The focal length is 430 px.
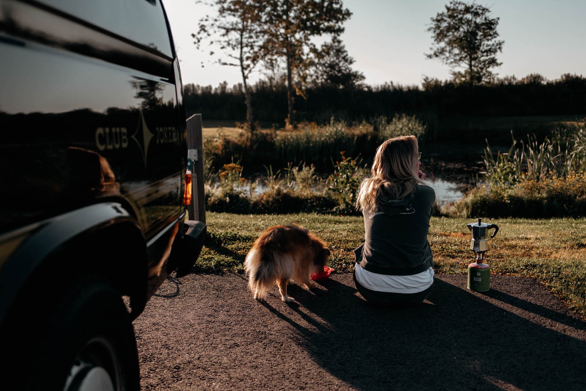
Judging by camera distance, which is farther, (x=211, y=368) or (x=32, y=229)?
(x=211, y=368)

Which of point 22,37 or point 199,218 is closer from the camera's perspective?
point 22,37

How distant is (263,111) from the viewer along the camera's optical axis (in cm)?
3278

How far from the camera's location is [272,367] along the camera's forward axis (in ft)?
10.5

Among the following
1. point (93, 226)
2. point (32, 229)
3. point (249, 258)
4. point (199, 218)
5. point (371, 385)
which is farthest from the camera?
point (199, 218)

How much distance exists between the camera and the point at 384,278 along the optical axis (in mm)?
4039

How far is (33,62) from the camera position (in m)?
1.64

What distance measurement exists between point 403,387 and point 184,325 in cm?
198

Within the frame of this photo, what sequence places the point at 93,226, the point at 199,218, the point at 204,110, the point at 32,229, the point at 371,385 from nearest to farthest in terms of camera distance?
the point at 32,229
the point at 93,226
the point at 371,385
the point at 199,218
the point at 204,110

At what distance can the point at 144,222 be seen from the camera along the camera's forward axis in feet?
8.66

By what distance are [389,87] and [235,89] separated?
12.3 m

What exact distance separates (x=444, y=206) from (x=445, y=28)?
31648 millimetres

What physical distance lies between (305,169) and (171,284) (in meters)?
7.72

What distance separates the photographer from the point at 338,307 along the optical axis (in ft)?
14.0

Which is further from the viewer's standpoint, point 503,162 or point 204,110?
point 204,110

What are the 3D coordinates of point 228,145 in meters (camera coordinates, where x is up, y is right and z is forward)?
(2.24, -2.89, 19.25)

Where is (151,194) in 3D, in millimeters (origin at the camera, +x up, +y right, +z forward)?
(7, -916, 2787)

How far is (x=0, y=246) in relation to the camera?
1.38 m

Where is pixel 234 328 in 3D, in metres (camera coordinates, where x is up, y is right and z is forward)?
(-1.18, -0.52, 3.81)

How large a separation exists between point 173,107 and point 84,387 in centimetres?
215

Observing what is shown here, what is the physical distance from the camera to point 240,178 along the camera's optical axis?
42.0 ft

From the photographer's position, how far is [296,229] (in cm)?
440

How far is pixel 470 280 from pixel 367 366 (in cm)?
193
